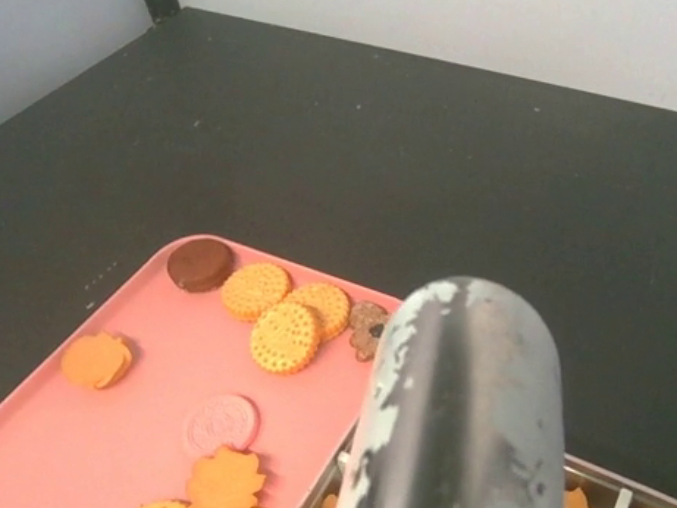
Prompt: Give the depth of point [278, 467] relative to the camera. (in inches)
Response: 15in

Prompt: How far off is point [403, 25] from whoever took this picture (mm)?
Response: 686mm

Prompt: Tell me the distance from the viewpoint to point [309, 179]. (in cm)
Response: 56cm

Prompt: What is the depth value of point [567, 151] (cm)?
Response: 53cm

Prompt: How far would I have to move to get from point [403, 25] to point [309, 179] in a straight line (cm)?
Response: 24cm

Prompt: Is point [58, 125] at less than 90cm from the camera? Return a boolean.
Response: true

